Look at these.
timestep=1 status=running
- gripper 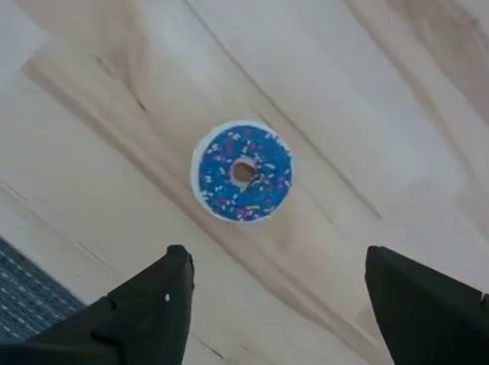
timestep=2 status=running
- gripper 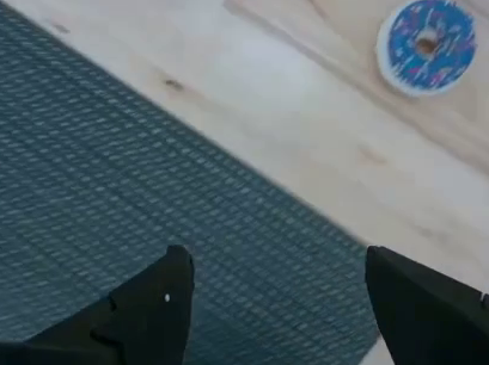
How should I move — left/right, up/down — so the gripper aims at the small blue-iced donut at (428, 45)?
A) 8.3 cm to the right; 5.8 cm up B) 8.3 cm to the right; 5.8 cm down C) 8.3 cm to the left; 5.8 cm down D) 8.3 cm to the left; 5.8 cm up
A) 8.3 cm to the right; 5.8 cm up
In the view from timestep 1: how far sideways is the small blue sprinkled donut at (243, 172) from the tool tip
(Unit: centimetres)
1.2 cm to the left
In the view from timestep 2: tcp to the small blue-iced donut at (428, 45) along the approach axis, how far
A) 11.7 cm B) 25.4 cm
A) 11.7 cm
